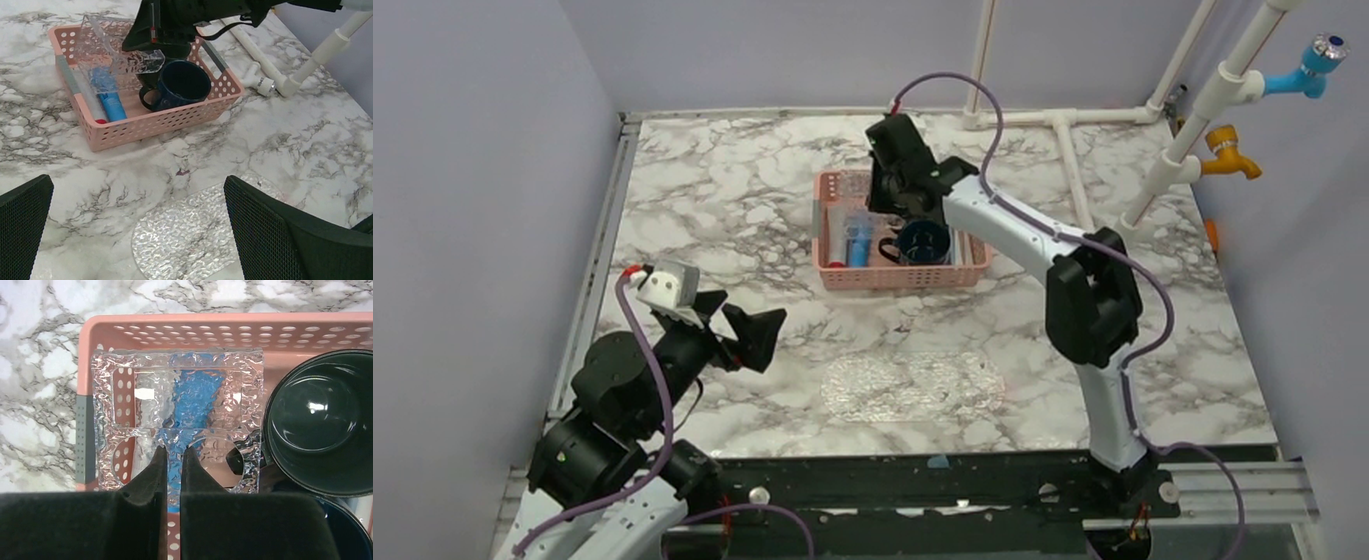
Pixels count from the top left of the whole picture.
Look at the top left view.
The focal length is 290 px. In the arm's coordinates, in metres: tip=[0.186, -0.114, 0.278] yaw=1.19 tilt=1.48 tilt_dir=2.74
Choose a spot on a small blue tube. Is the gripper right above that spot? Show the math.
Small blue tube: pixel (108, 99)
Going straight down, the gripper lands at: (89, 276)
Gap right in the image: about -0.003 m
Gap up in the image: about 0.272 m
Image right, in the arm's axes = (cos(yaw), sin(yaw)) = (cos(1.19), sin(1.19)) = (0.372, 0.928)
Image up, in the arm's axes = (-sin(yaw), cos(yaw)) = (-0.928, 0.372)
Move = gap right * image right + gap up * image up = -0.003 * (0.372, 0.928) + 0.272 * (-0.928, 0.372) = (-0.254, 0.098) m
Goal = tip + move = (0.186, -0.114) + (-0.254, 0.098) = (-0.068, -0.016) m
Length of the move = sqrt((-0.254)^2 + 0.098^2) = 0.272 m
Lined up (within 0.02 m)? 0.272 >= 0.02, so no
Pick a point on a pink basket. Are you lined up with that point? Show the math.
Pink basket: pixel (156, 123)
Going straight down, the gripper lands at: (89, 276)
Gap right in the image: about 0.075 m
Gap up in the image: about 0.223 m
Image right, in the arm's axes = (cos(yaw), sin(yaw)) = (cos(1.19), sin(1.19)) = (0.372, 0.928)
Image up, in the arm's axes = (-sin(yaw), cos(yaw)) = (-0.928, 0.372)
Move = gap right * image right + gap up * image up = 0.075 * (0.372, 0.928) + 0.223 * (-0.928, 0.372) = (-0.179, 0.153) m
Goal = tip + move = (0.186, -0.114) + (-0.179, 0.153) = (0.007, 0.039) m
Length of the move = sqrt((-0.179)^2 + 0.153^2) = 0.235 m
Lined up (within 0.02 m)? 0.235 >= 0.02, so no
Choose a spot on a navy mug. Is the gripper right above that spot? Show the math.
Navy mug: pixel (181, 83)
Going straight down, the gripper lands at: (89, 276)
Gap right in the image: about 0.123 m
Gap up in the image: about 0.323 m
Image right, in the arm's axes = (cos(yaw), sin(yaw)) = (cos(1.19), sin(1.19)) = (0.372, 0.928)
Image up, in the arm's axes = (-sin(yaw), cos(yaw)) = (-0.928, 0.372)
Move = gap right * image right + gap up * image up = 0.123 * (0.372, 0.928) + 0.323 * (-0.928, 0.372) = (-0.254, 0.234) m
Goal = tip + move = (0.186, -0.114) + (-0.254, 0.234) = (-0.068, 0.120) m
Length of the move = sqrt((-0.254)^2 + 0.234^2) = 0.345 m
Lined up (within 0.02 m)? 0.345 >= 0.02, so no
